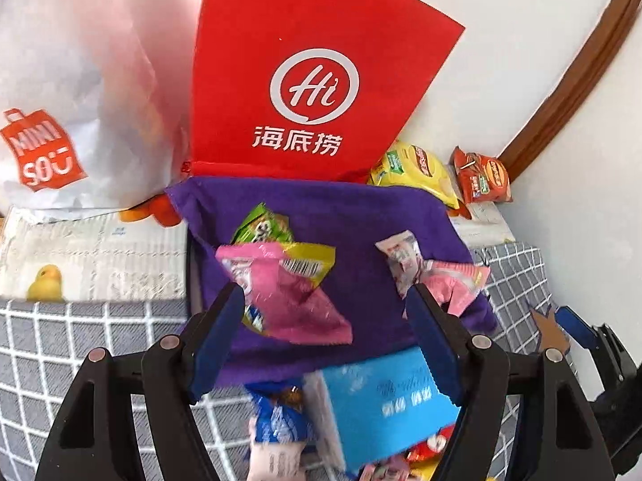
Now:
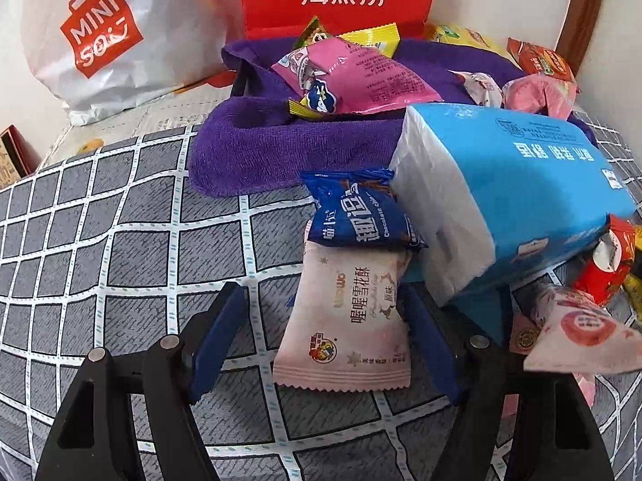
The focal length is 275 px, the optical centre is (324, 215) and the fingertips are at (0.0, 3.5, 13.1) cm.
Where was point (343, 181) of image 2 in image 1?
[272, 400]
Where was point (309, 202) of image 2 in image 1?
[249, 400]
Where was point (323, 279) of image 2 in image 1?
[262, 459]
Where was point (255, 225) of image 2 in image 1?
[216, 413]
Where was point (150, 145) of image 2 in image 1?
[117, 322]
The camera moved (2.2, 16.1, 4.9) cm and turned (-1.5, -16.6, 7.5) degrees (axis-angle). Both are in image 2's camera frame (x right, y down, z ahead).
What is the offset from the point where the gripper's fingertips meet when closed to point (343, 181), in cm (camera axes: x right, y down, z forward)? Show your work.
In image 1: (272, 400)
Lens distortion: too large to triangulate
Estimated depth: about 13.9 cm
Right of the camera = (x - centre x) * depth / focal length = (343 - 324) * 13.9 / 275 = 1.0 cm
Down from the camera = (y - centre y) * depth / focal length = (181 - 215) * 13.9 / 275 = -1.7 cm
Offset = (right, down, depth) - fingertips = (1.0, -1.7, 13.9) - (0.0, 3.5, 13.1) = (1.0, -5.2, 0.8) cm
Between the fingers? no
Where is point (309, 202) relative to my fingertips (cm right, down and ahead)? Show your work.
In image 1: (249, 400)
Lens distortion: too large to triangulate
Estimated depth: about 14.9 cm
Right of the camera = (x - centre x) * depth / focal length = (309 - 324) * 14.9 / 275 = -0.8 cm
Down from the camera = (y - centre y) * depth / focal length = (202 - 215) * 14.9 / 275 = -0.7 cm
Offset = (right, down, depth) - fingertips = (-0.8, -0.7, 14.9) - (0.0, 3.5, 13.1) = (-0.8, -4.2, 1.8) cm
Between the fingers? no
